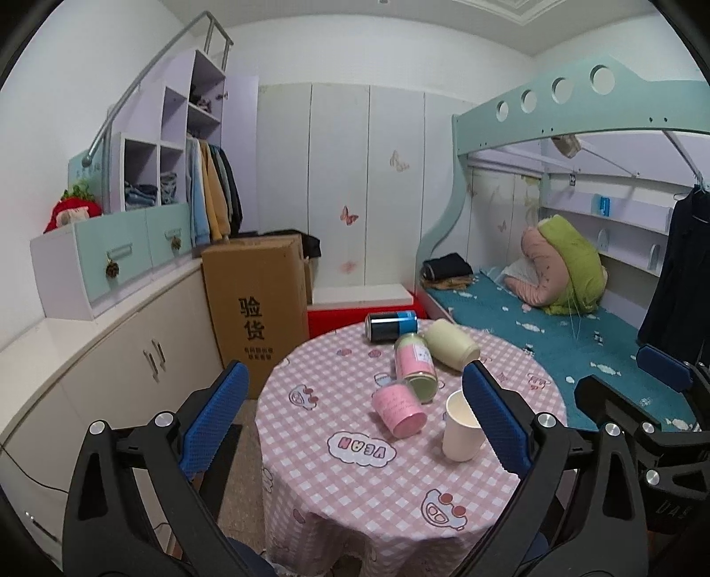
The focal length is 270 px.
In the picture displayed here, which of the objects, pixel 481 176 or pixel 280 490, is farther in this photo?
pixel 481 176

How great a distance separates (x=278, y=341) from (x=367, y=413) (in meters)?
0.919

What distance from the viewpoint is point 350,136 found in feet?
5.278

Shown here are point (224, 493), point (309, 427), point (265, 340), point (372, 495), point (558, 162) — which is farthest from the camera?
point (558, 162)

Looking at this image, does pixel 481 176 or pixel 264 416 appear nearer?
pixel 264 416

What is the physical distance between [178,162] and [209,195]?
24.7 centimetres

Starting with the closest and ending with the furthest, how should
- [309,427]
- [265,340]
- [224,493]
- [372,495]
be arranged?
[372,495] < [309,427] < [224,493] < [265,340]

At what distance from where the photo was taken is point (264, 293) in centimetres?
114.6

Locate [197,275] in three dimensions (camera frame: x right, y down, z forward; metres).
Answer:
(-0.706, -0.044, 1.070)

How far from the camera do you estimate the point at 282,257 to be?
1.098 metres

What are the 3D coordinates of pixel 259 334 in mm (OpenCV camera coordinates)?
(-453, 228, 1209)

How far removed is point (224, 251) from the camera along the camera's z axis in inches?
41.86

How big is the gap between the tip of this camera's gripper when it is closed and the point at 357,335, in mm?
518

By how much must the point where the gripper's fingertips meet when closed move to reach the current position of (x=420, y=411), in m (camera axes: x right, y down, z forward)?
(0.086, 0.135, 0.203)

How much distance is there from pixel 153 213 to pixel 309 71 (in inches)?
55.82

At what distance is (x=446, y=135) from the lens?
5.425 feet

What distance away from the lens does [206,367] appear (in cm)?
107.6

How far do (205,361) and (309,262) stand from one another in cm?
87.5

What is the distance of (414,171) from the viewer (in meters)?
1.725

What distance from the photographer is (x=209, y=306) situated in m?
1.150

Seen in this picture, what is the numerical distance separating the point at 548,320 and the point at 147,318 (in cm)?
182.4

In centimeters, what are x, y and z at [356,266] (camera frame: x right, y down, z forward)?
(0.6, -13.0, 189.6)

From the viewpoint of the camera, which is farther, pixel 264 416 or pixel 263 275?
pixel 263 275

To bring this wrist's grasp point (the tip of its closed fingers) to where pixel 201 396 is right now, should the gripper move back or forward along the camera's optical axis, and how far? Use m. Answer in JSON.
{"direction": "back", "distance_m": 0.050}

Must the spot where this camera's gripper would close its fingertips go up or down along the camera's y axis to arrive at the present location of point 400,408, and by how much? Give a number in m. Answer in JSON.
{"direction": "down", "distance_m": 0.131}

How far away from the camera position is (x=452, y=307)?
1.444 metres

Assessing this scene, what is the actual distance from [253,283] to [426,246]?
1.236 meters
